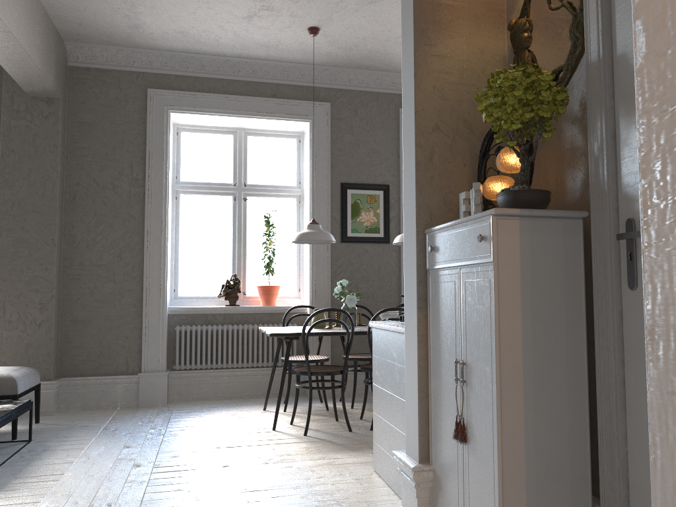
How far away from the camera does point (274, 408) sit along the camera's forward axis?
5.24 metres

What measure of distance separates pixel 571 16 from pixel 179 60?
4343 millimetres

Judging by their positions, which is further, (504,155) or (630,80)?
(504,155)

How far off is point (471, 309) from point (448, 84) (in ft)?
3.63

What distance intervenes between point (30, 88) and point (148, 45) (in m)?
1.08

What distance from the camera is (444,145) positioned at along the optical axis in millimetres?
2620

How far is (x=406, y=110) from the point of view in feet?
8.89

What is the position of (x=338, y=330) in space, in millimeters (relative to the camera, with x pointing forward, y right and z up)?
(4701, -195, -618)

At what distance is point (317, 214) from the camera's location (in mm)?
5872

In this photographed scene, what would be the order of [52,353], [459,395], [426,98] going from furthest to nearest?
[52,353] > [426,98] > [459,395]

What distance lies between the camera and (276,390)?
5872mm

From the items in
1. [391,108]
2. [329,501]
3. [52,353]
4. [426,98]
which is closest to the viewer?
[426,98]

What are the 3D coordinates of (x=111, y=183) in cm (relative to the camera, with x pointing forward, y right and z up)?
(543, -234, 65)

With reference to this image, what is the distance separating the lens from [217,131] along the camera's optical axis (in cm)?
610

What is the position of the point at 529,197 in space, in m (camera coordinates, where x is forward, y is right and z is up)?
(2.03, 0.58, 0.19)

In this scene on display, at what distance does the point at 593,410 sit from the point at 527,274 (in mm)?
575

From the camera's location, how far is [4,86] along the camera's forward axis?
508 centimetres

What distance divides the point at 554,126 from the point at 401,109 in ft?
13.0

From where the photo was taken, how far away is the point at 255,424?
15.1 ft

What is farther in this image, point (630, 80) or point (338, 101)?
point (338, 101)

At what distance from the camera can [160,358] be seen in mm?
5409

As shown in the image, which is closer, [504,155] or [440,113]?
[504,155]

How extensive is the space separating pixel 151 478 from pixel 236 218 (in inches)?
128
